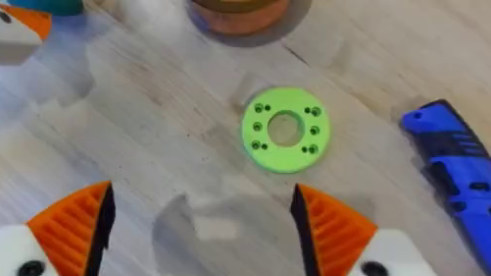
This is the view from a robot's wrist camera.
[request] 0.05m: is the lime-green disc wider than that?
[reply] yes
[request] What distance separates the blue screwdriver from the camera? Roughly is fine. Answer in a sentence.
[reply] Along the camera's viewing axis, the blue screwdriver is 0.34m out.
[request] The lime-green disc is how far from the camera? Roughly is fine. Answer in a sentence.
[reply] The distance from the camera to the lime-green disc is 0.38m.
